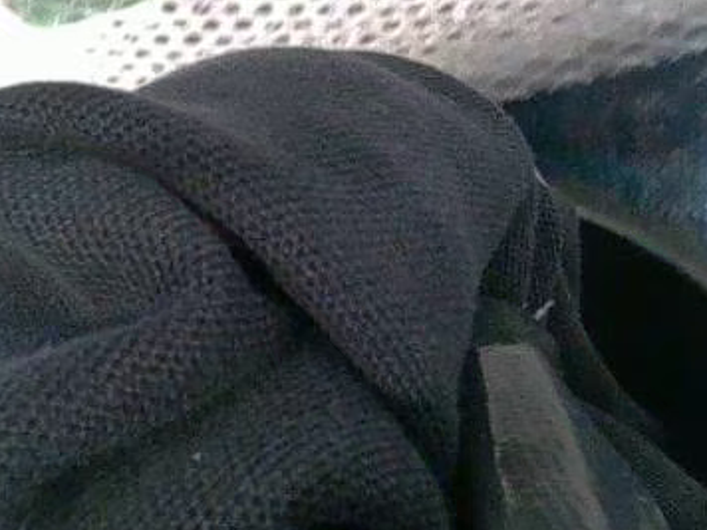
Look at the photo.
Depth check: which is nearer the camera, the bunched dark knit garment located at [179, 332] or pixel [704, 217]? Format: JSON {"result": "bunched dark knit garment located at [179, 332]"}
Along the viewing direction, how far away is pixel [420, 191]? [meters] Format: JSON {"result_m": 0.081}
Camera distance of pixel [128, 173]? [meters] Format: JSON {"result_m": 0.067}
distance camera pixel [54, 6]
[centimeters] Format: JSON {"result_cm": 21.5}
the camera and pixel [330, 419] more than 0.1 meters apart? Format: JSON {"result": false}
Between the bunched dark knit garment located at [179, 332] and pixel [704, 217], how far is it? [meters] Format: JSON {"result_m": 0.287}
